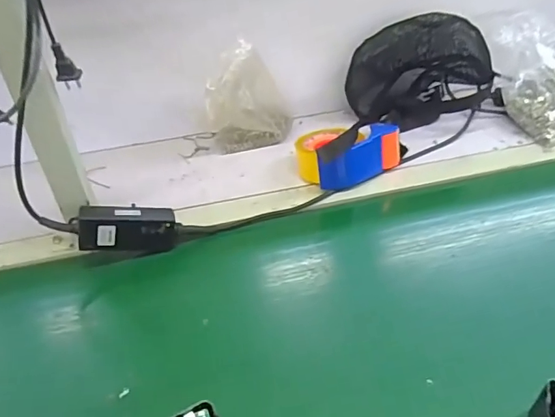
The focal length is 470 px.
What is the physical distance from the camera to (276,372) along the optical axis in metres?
0.708

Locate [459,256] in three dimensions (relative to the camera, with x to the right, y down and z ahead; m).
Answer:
(0.232, 0.061, 0.594)

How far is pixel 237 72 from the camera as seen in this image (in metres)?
0.753

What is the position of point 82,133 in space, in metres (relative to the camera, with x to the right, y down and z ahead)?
(-0.329, -0.127, 0.788)

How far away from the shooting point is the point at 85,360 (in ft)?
1.980

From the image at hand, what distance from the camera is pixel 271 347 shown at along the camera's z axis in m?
0.712

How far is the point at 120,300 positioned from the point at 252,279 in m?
0.195

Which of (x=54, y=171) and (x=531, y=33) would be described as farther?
(x=531, y=33)

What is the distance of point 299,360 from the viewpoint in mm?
715

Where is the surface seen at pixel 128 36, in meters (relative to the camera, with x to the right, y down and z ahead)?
(-0.258, -0.299, 0.810)

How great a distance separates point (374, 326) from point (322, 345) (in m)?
0.085

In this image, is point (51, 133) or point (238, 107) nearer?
point (51, 133)

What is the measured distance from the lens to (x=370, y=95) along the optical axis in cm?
86.8

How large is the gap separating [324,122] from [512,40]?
34.0 centimetres

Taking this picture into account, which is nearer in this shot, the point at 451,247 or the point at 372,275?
the point at 451,247

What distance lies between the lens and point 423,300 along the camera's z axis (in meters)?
0.698

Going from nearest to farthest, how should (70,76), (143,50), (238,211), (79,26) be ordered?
(70,76), (238,211), (79,26), (143,50)

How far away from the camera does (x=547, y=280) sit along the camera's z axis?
2.075 feet

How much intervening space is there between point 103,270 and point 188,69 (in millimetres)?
437

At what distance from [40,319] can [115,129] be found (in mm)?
360

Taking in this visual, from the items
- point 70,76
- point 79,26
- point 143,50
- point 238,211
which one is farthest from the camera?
point 143,50

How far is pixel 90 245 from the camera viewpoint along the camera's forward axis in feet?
1.891

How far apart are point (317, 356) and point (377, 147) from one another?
1.083 feet
